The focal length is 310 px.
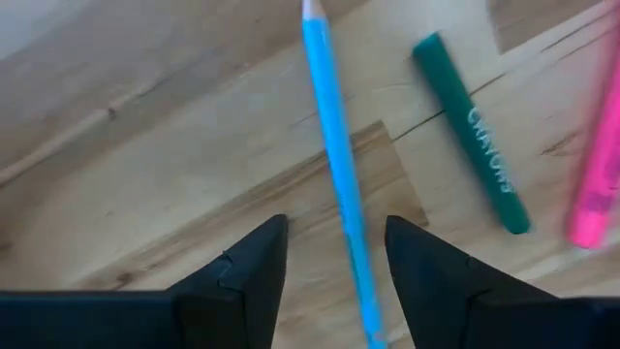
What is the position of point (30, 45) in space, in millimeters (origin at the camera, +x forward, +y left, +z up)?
(84, 76, 36)

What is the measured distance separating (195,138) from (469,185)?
89mm

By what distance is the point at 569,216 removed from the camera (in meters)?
0.109

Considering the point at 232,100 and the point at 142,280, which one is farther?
the point at 142,280

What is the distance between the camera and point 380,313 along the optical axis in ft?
0.403

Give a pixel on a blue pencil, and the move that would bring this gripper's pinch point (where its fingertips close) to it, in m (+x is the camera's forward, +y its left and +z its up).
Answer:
(337, 174), offset (-0.012, 0.002, 0.020)

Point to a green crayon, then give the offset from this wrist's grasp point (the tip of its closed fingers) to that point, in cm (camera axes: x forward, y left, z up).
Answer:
(476, 145), offset (-1.5, -4.0, 2.9)

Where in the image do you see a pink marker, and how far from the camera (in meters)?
(592, 194), 0.102 meters

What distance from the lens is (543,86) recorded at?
9.2cm

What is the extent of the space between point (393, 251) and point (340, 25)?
0.221 feet

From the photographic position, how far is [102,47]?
0.278 ft

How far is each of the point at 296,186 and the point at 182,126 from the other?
39 mm

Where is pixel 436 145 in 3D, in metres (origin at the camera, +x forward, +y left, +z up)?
(0.098, -0.039, 0.010)

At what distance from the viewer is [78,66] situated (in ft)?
0.284

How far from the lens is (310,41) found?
0.275 feet

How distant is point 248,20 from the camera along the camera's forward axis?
8.3cm

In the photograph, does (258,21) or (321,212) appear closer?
(258,21)

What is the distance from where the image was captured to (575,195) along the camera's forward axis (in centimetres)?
10.6

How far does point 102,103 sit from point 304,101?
0.193ft
